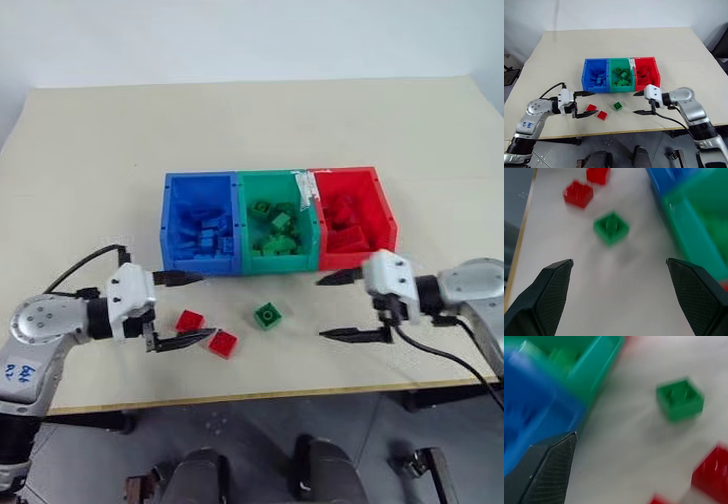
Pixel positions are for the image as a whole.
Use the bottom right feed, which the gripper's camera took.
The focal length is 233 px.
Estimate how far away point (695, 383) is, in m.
0.248
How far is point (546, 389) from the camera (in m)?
0.162
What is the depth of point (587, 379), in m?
0.202
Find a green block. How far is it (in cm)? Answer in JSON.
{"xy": [680, 398], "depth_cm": 19.6}
